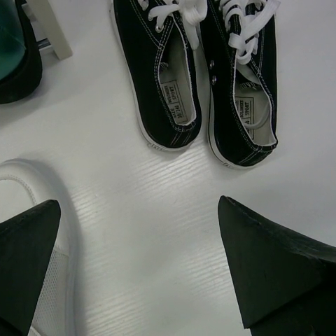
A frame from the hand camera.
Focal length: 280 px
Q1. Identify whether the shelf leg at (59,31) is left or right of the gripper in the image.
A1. Left.

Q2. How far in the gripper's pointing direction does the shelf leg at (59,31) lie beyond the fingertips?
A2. 0.199m.

